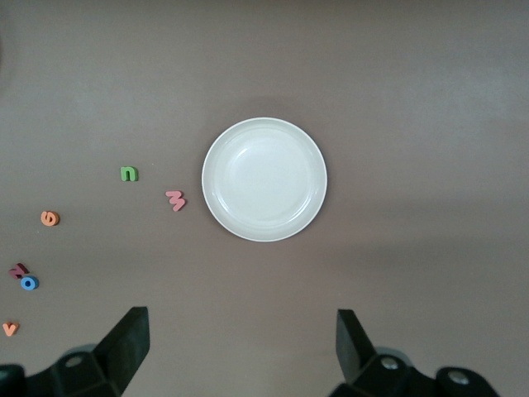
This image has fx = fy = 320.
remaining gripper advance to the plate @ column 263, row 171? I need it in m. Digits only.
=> 0.370
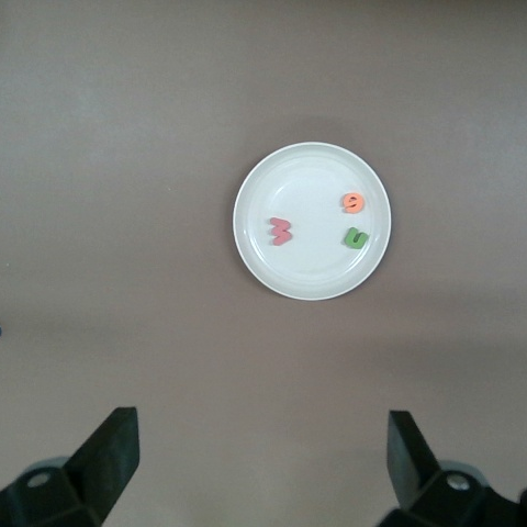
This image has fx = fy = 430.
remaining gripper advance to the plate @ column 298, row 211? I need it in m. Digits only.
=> 0.398
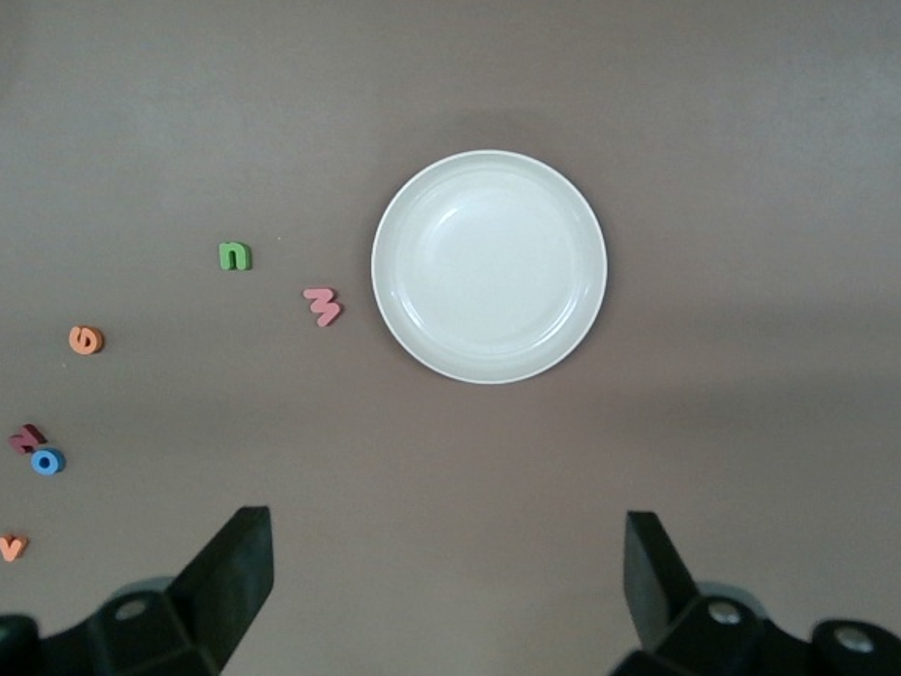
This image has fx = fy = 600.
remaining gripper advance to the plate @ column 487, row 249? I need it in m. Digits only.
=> 0.370
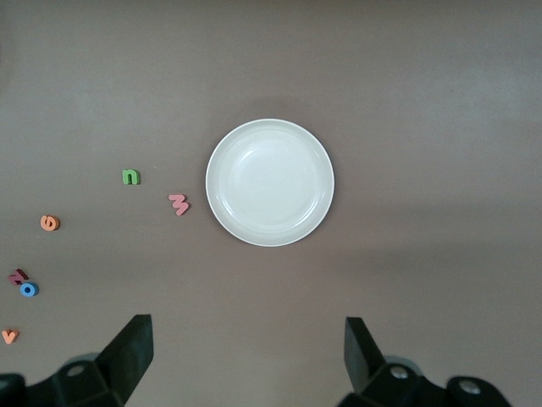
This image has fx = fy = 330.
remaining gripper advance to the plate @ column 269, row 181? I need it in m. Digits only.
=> 0.370
